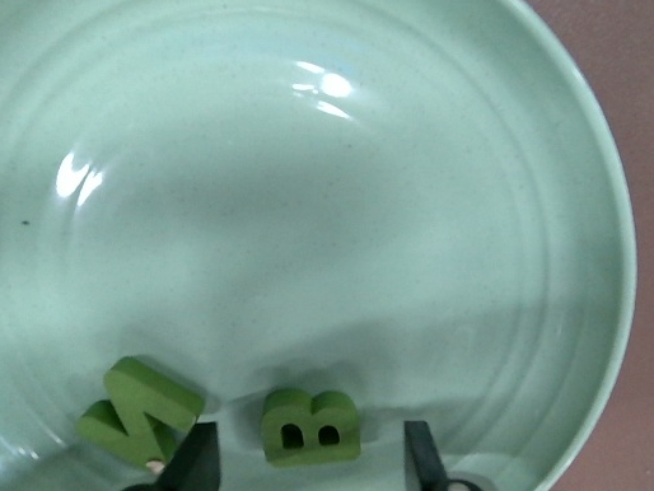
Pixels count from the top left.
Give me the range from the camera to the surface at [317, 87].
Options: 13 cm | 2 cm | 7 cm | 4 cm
13 cm
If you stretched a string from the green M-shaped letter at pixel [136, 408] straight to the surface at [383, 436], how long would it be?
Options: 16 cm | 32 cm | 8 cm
8 cm
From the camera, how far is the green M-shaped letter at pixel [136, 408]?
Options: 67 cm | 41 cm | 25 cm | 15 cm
15 cm
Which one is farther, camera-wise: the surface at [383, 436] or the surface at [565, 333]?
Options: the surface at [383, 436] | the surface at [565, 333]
the surface at [383, 436]
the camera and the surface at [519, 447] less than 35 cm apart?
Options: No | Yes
Yes
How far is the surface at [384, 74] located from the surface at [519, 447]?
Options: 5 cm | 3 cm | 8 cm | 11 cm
11 cm
